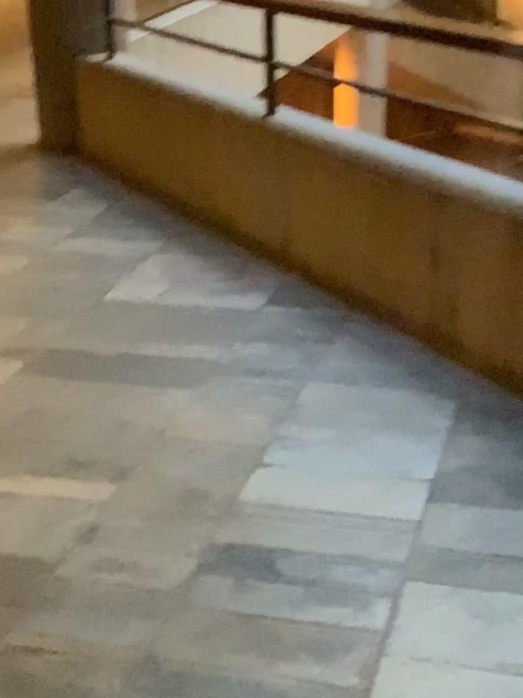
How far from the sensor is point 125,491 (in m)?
3.23

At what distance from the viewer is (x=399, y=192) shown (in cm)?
440

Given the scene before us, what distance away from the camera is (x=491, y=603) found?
273 centimetres

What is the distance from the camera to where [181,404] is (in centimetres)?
374

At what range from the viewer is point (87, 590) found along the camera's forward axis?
278 centimetres

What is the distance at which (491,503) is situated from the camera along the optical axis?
315 cm

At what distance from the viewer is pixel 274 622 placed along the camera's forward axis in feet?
8.76

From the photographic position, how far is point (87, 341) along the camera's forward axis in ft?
13.9

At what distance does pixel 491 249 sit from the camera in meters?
3.95
